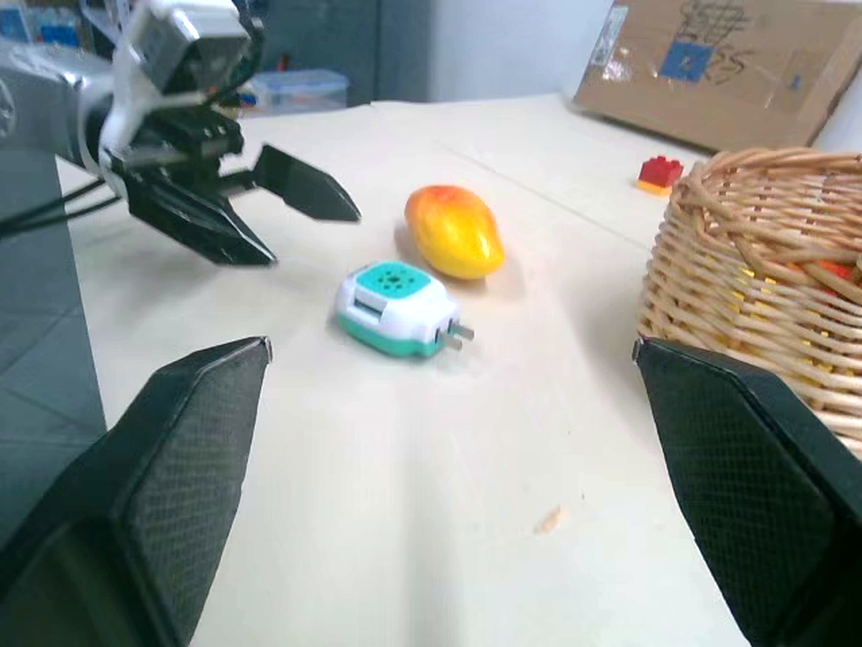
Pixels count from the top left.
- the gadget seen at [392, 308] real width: 7 centimetres.
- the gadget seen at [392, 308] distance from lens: 27 centimetres.
